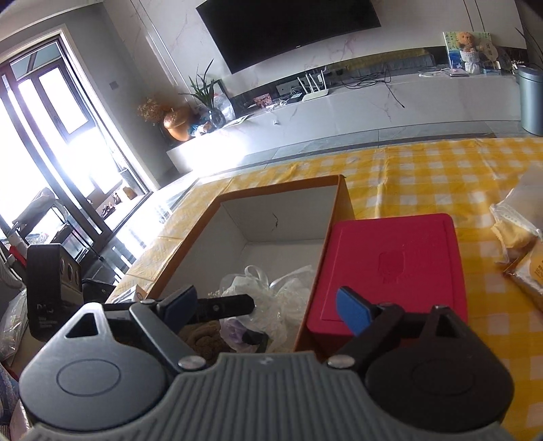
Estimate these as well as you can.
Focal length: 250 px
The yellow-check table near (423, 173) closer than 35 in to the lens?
yes
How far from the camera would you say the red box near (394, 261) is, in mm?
Around 176 mm.
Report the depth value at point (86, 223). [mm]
1906 mm, roughly.
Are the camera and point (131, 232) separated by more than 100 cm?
yes
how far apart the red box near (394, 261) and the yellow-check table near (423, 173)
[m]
Straight line: 0.311 m.
